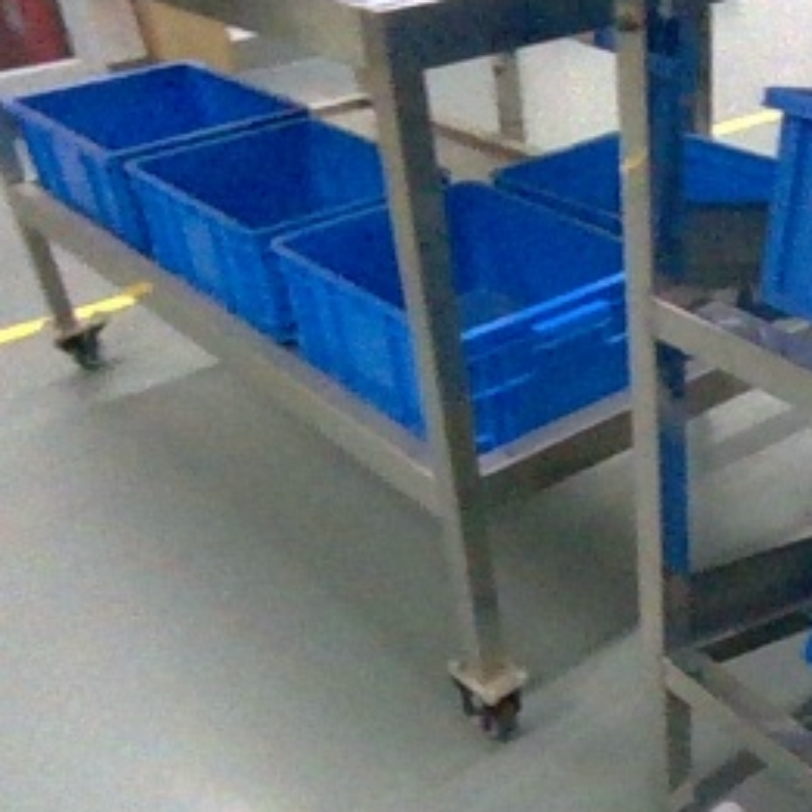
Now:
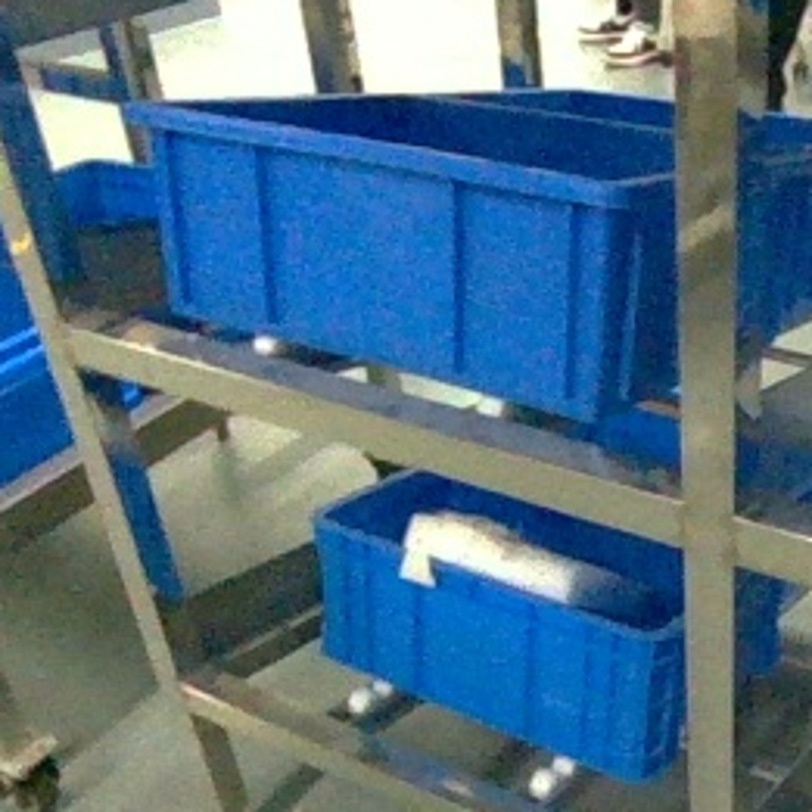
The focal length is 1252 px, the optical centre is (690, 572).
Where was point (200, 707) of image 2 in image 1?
[675, 684]
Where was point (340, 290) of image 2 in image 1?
out of view
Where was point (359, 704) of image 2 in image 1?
out of view
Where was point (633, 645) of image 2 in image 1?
out of view
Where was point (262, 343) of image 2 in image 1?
out of view
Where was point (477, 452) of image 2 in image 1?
out of view
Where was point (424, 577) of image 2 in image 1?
out of view
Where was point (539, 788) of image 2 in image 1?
out of view
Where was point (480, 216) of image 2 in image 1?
out of view
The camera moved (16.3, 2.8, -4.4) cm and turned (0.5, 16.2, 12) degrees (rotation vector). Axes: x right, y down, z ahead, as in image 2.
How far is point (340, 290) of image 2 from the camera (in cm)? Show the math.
Same point in image 1: out of view, so can't triangulate
Depth ~ 96.8 cm
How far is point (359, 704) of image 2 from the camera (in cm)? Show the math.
Same point in image 1: out of view, so can't triangulate
Depth ~ 127.3 cm
